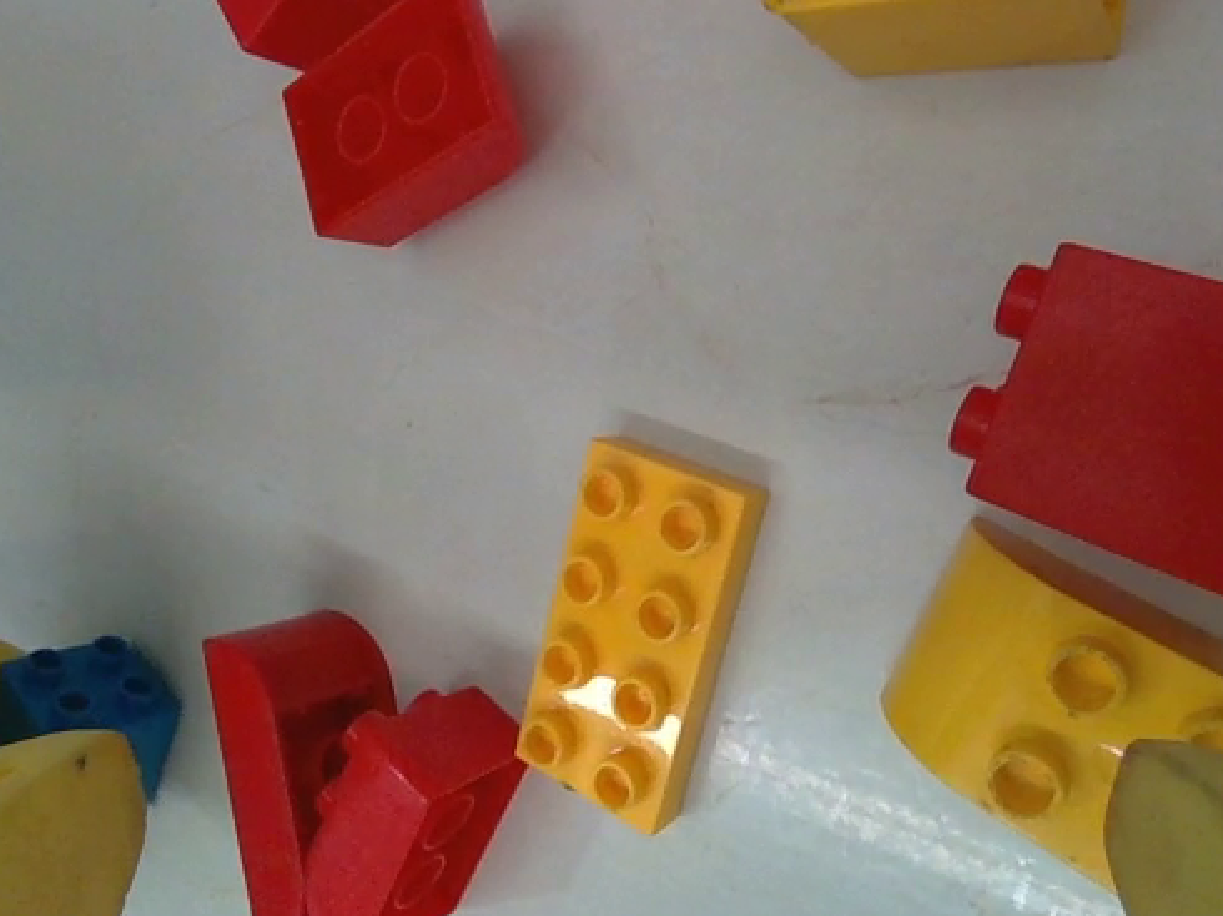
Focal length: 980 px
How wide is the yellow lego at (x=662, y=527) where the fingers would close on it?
Around 3.2 cm
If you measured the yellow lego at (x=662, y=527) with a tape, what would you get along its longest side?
Around 6.1 cm
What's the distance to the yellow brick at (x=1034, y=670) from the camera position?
Around 12.6 cm
